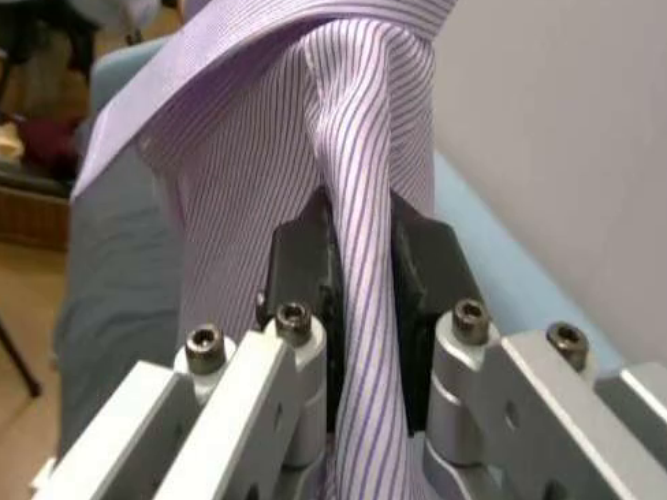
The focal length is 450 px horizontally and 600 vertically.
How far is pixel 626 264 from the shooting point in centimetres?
61.6

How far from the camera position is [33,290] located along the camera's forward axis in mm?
1315

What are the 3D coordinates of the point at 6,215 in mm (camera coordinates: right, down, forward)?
(-1046, -83, 1352)

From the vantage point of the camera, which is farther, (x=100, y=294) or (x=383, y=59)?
(x=100, y=294)

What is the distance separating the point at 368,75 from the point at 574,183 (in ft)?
2.074

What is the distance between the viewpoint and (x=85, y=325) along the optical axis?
830 millimetres

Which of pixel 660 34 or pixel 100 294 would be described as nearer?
pixel 660 34

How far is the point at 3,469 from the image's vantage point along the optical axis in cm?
99.7

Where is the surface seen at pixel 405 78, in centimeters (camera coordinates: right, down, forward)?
(2.2, -4.0, 13.7)

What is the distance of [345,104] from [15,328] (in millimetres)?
1441

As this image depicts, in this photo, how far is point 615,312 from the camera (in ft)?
2.107

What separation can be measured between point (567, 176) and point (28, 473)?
120.5cm

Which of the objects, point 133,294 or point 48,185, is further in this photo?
point 48,185

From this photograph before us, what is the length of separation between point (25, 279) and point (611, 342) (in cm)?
151.7

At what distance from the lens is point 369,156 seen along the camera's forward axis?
118mm

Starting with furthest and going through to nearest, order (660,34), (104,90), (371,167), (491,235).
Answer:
(104,90) > (491,235) > (660,34) > (371,167)

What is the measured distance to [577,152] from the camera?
64.7 cm

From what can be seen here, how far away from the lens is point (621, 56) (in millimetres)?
584

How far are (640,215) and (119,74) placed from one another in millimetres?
1299

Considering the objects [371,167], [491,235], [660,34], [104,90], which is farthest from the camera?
[104,90]

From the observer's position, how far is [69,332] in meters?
0.824

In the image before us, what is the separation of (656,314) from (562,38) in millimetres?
312

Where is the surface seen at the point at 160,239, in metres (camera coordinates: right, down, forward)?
(-0.406, -0.018, 1.021)
